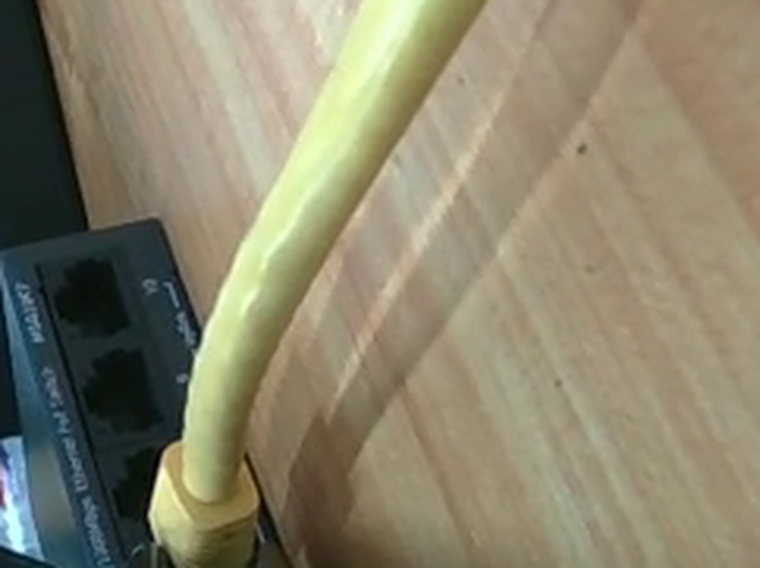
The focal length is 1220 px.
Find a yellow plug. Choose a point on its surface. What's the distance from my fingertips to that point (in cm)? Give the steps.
Where the fingertips would meet: at (215, 553), depth ≈ 14.9 cm
Yellow plug: at (208, 535), depth ≈ 13.3 cm
Ahead = object depth − fingertip depth = 13.3 − 14.9 = -1.6 cm
Right of the fingertips ≈ -0.1 cm
Down from the fingertips ≈ -0.4 cm
Total distance = √(ahead² + right² + down²) = √((-1.6)² + (-0.1)² + (-0.4)²) = 1.7 cm
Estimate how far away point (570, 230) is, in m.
0.074
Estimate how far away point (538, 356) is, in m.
0.082
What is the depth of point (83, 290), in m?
0.176
